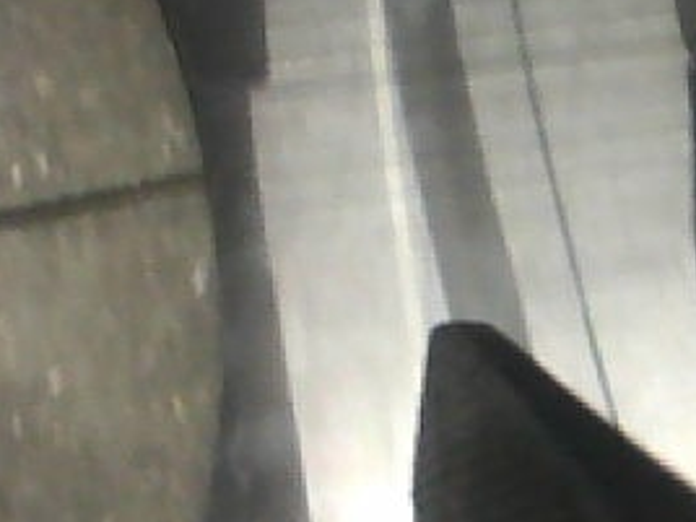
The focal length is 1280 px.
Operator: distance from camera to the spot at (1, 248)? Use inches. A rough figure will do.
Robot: Close to 6 inches.
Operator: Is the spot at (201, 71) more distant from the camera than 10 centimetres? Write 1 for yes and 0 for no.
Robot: 1
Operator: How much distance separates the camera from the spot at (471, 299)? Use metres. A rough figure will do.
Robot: Roughly 0.18 metres.
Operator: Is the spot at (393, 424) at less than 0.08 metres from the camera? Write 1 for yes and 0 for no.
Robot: 0
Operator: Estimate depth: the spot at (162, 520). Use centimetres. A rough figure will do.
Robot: 16 centimetres.
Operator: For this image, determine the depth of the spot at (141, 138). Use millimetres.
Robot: It's roughly 154 millimetres from the lens.
